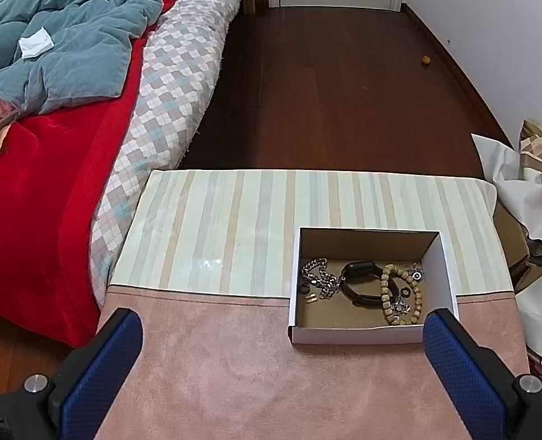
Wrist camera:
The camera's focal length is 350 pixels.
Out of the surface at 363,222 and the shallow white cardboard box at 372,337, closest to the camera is the shallow white cardboard box at 372,337.
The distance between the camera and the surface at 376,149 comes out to 1204 millimeters.
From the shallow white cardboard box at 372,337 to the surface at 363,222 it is 182 millimeters.
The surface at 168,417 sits 338 millimeters from the camera.
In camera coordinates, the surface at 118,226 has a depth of 474 millimeters.
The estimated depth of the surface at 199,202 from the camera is 516 millimeters.
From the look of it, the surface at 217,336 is 398 millimeters from the camera.
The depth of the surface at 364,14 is 1989 millimeters.
